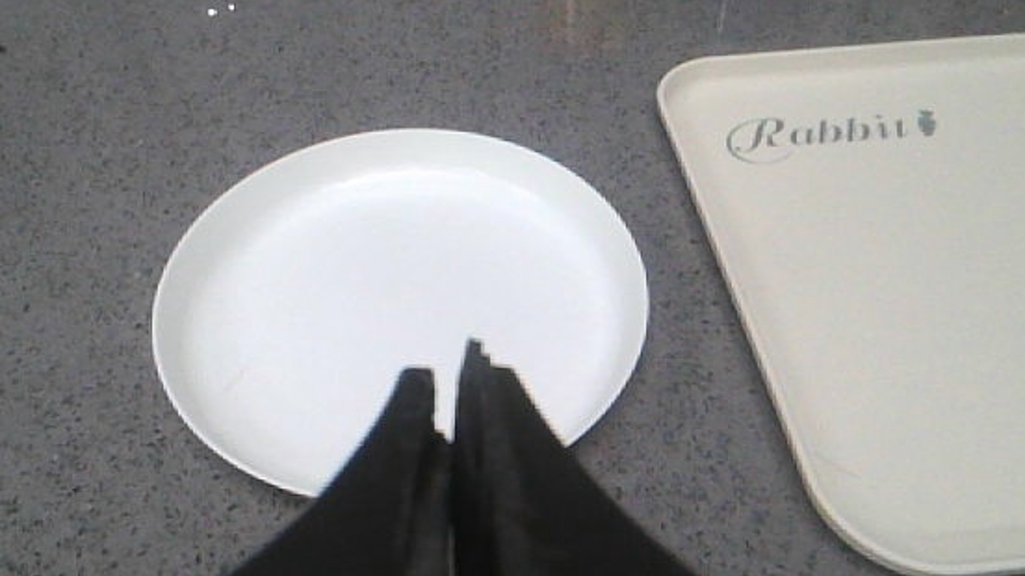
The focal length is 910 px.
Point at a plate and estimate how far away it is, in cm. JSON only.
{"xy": [355, 261], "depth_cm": 38.0}
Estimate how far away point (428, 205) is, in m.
0.403
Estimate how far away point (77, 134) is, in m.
0.448
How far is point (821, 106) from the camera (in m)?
0.437
